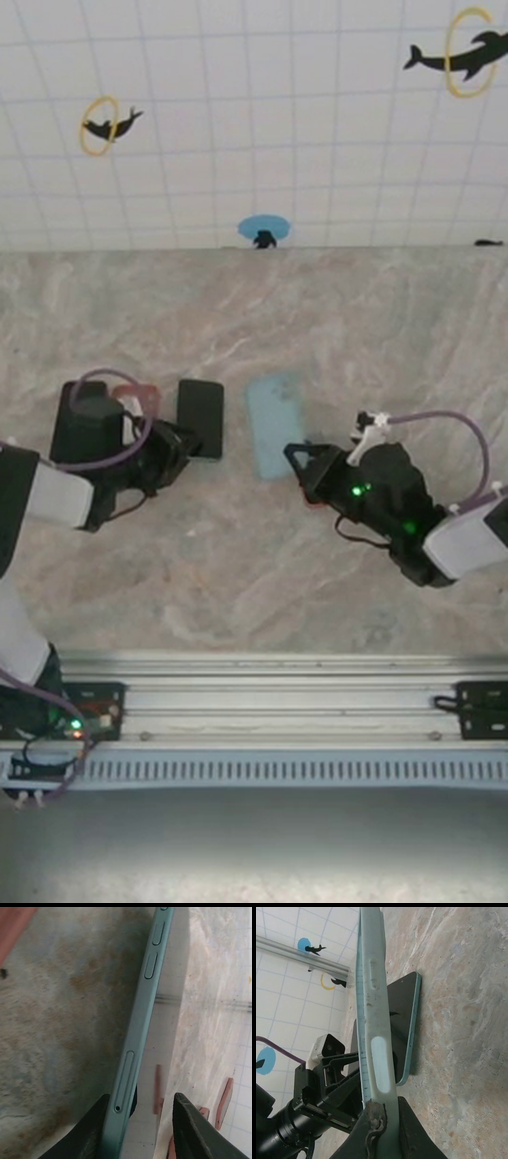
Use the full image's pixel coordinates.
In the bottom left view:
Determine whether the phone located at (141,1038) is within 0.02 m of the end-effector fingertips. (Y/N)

N.

